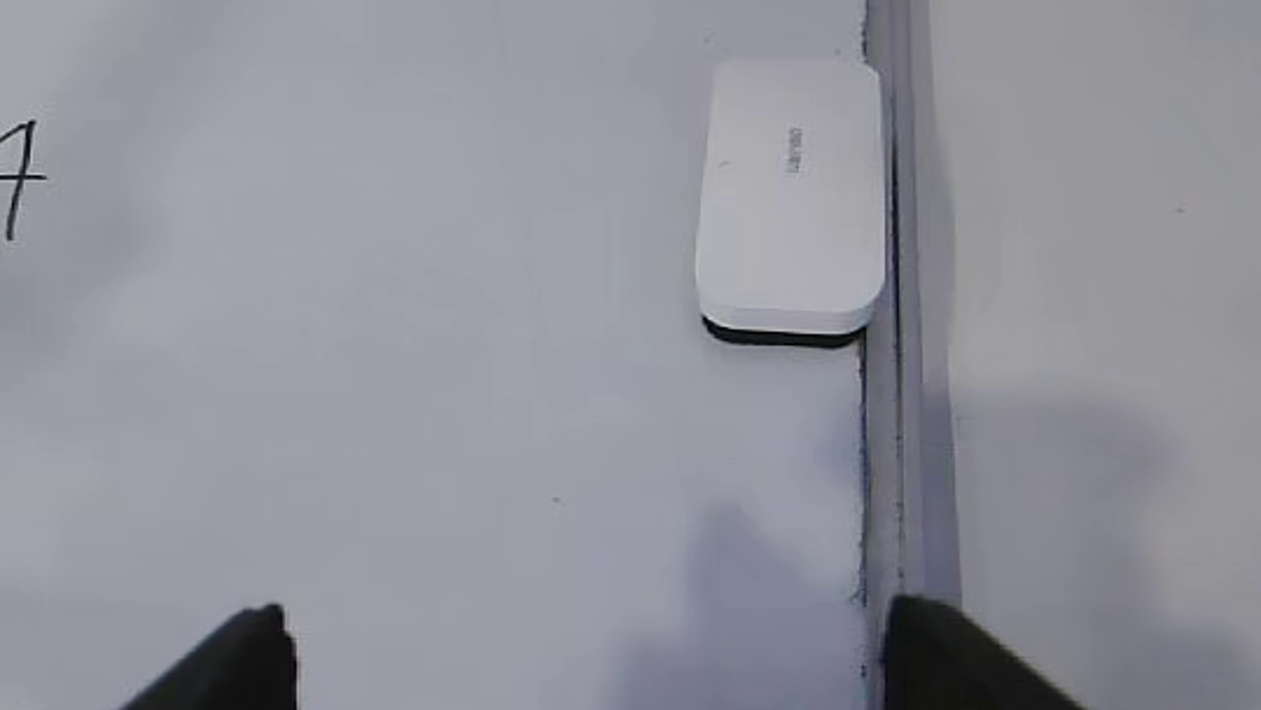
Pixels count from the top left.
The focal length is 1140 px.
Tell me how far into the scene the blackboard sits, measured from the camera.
Approx. 412 mm.
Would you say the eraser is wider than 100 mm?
No.
